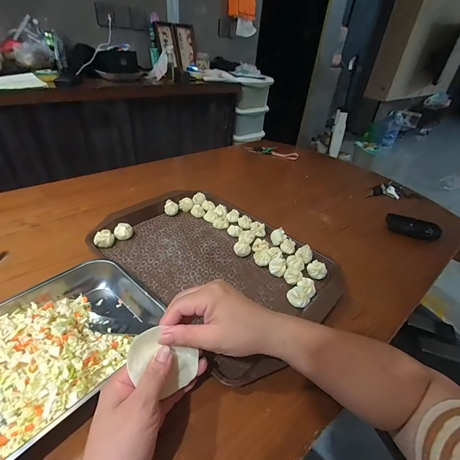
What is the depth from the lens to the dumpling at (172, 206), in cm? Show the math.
Edges: (169, 199), (169, 216)
Real size across the line of sight ≈ 3.8 cm
Apparent size = 216 - 199 = 17 px
Focal length ≈ 270 px
Depth = focal length · real size / apparent size = 270 · 3.8 / 17 = 60.4 cm
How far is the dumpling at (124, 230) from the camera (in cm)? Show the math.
Edges: (113, 231), (133, 231)
Real size across the line of sight ≈ 3.8 cm
Apparent size = 133 - 113 = 20 px
Depth = focal length · real size / apparent size = 270 · 3.8 / 20 = 51.3 cm
